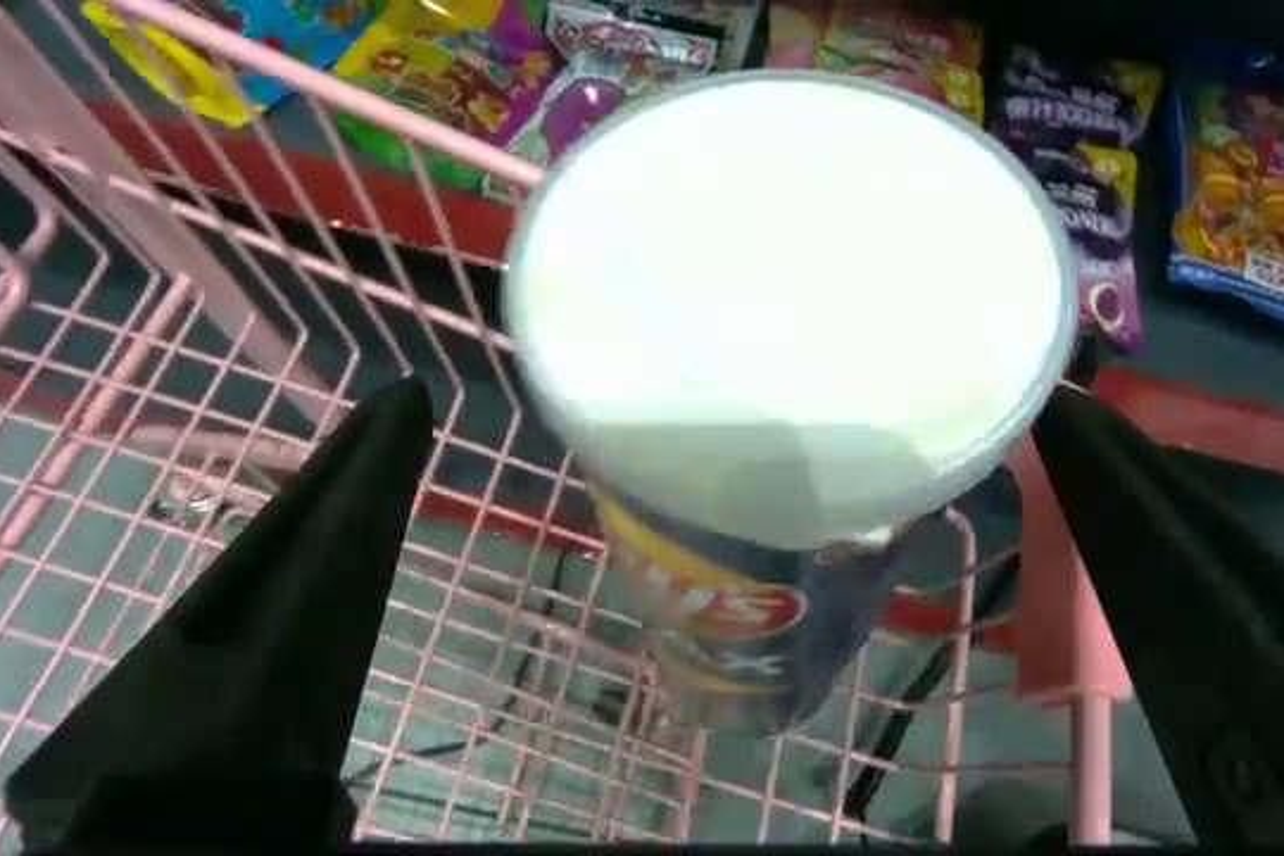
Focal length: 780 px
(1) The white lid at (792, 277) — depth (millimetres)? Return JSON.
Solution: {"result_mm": 94}
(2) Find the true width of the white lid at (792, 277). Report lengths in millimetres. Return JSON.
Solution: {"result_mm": 66}
